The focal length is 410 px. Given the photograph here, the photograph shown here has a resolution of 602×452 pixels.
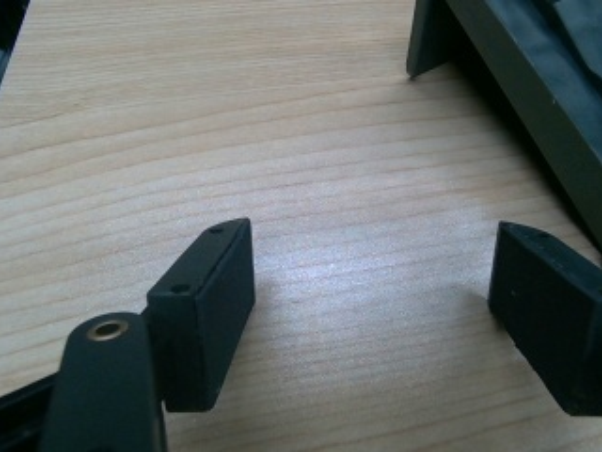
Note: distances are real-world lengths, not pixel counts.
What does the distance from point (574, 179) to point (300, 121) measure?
0.288 ft

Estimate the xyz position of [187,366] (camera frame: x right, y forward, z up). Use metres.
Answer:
(-0.018, 0.068, -0.023)

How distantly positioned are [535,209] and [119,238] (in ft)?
0.41

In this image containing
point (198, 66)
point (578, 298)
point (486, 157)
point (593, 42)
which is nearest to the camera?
point (578, 298)

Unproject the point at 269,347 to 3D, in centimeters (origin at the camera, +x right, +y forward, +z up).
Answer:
(-0.8, 10.5, -3.1)

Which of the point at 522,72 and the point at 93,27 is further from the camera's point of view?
the point at 93,27

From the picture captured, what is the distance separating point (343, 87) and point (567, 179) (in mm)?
81

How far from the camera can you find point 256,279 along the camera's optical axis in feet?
0.38

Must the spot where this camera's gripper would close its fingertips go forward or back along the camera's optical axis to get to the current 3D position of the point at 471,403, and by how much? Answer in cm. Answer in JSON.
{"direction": "back", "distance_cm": 1.7}

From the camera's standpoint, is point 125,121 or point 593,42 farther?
point 125,121

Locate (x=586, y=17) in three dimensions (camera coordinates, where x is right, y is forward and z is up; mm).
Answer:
(81, 108, 59)

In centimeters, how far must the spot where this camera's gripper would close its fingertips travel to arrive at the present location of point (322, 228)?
1.7

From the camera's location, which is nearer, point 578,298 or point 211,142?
point 578,298

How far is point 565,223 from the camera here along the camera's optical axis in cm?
11.6

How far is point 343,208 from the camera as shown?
124 millimetres

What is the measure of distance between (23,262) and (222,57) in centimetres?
9.7

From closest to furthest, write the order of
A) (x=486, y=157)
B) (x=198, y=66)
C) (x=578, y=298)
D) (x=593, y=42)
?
(x=578, y=298), (x=593, y=42), (x=486, y=157), (x=198, y=66)

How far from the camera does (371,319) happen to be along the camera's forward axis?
0.11 metres

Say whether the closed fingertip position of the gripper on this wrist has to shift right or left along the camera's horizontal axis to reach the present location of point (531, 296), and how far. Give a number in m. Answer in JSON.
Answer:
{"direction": "right", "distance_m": 0.026}

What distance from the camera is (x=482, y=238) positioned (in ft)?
0.38

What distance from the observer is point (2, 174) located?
138mm

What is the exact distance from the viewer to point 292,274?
0.376 feet

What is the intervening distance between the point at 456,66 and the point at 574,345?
4.70 inches

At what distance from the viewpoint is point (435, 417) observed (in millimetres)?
94

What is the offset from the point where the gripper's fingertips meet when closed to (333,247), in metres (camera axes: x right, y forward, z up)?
(-0.009, 0.006, 0.001)

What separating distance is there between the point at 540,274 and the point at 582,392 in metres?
0.02

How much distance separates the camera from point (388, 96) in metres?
0.14
